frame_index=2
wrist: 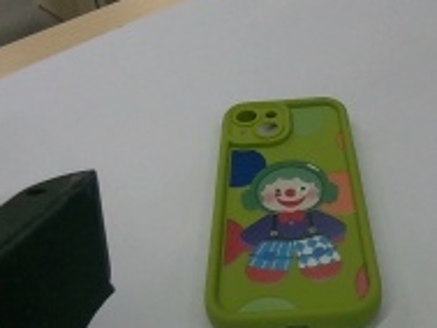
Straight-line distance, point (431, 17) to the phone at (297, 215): 0.25 metres.
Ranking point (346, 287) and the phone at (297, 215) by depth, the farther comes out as the phone at (297, 215).
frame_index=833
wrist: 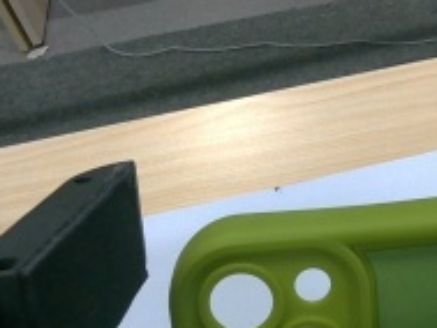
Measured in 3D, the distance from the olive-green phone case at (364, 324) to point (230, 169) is 0.22 metres.
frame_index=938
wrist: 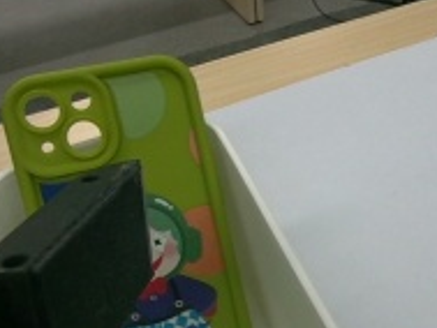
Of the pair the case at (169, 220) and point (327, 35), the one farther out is point (327, 35).
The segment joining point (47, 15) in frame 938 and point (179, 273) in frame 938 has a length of 2.08 metres.
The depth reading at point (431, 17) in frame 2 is 0.39 metres.
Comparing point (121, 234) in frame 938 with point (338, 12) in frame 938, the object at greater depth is point (338, 12) in frame 938.
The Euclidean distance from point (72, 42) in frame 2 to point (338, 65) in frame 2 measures 0.25 metres.
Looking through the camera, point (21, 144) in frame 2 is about 0.36 metres away.
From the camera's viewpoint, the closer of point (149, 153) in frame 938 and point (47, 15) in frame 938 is point (149, 153) in frame 938.
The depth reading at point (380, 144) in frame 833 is 0.30 metres.
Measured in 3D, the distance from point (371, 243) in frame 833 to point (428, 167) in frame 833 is 0.19 metres.
